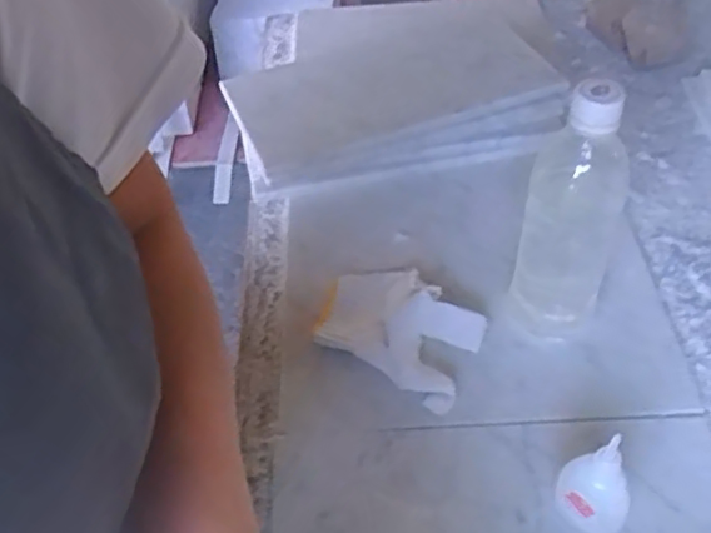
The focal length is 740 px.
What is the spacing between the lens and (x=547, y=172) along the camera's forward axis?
0.509m

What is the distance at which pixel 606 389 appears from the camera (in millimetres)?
547

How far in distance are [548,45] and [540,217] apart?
1.518 feet

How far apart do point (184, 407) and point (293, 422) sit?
23.1 cm

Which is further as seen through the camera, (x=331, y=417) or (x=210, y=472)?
(x=331, y=417)

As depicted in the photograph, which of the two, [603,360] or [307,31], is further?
[307,31]

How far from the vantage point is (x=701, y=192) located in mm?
693

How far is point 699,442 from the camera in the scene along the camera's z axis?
51.8 cm

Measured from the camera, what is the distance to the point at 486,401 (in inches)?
21.38

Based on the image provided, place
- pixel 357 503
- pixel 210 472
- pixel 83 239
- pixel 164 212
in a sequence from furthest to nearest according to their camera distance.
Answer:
pixel 357 503 → pixel 164 212 → pixel 210 472 → pixel 83 239

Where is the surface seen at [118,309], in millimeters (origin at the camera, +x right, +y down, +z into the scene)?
(-79, 14, 245)

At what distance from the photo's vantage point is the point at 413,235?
25.75 inches

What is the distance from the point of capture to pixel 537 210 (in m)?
0.489

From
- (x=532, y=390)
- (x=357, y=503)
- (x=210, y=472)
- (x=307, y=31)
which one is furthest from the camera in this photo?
(x=307, y=31)

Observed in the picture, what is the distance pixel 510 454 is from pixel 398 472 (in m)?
0.077

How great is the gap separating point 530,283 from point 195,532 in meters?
0.342

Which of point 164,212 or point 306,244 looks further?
point 306,244

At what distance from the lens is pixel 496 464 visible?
50.4 cm

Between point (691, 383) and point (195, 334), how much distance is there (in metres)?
0.393

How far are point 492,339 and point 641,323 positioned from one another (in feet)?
0.388

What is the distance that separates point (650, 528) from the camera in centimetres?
46.8

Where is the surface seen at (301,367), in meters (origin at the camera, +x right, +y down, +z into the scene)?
(-0.042, 0.077, 0.565)

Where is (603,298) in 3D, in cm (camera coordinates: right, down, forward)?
(19.8, 2.5, 58.9)
